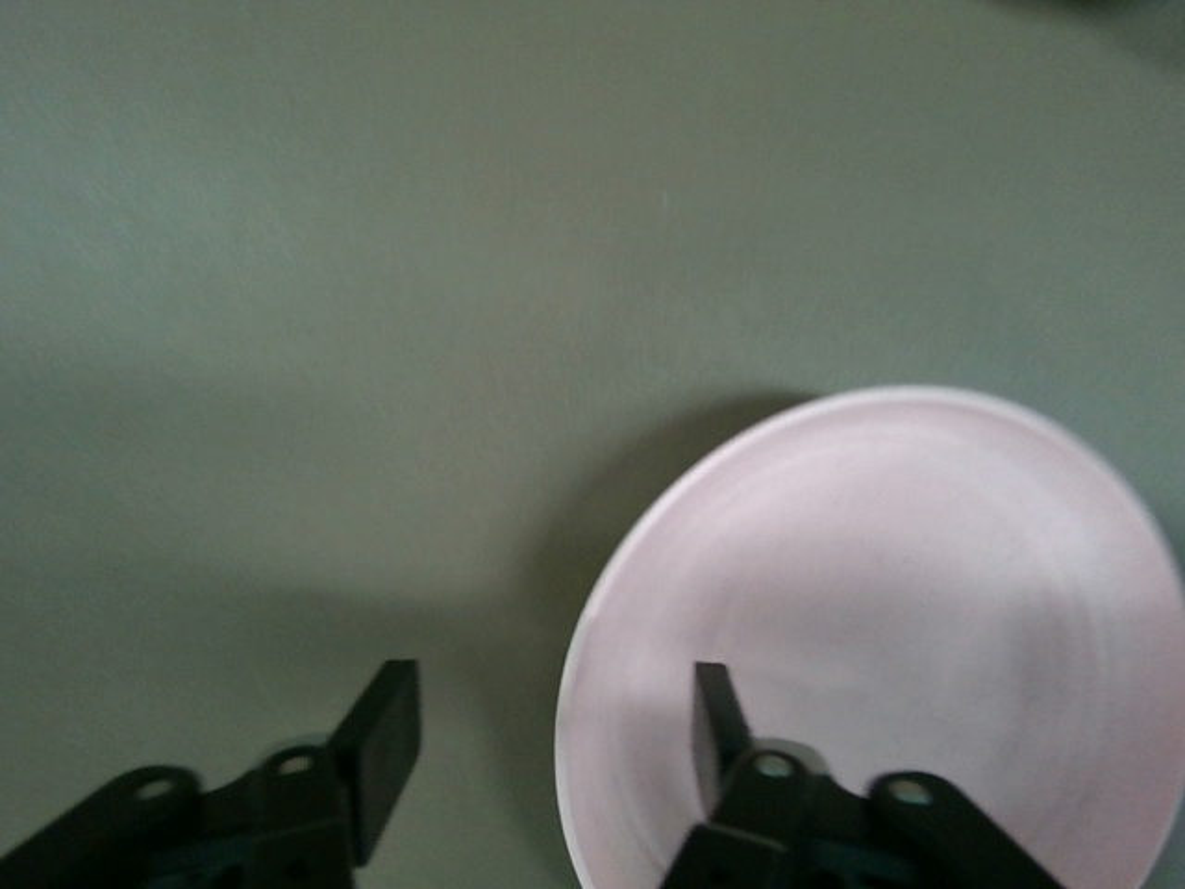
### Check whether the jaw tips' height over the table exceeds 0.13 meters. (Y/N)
N

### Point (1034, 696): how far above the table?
0.020 meters

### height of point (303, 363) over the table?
0.000 meters

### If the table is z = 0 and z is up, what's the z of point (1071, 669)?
0.024 meters

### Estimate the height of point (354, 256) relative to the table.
0.000 meters

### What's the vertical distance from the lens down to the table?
0.223 meters

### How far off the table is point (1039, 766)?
0.022 meters

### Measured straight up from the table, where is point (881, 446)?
0.019 meters

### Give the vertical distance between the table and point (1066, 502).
0.028 meters

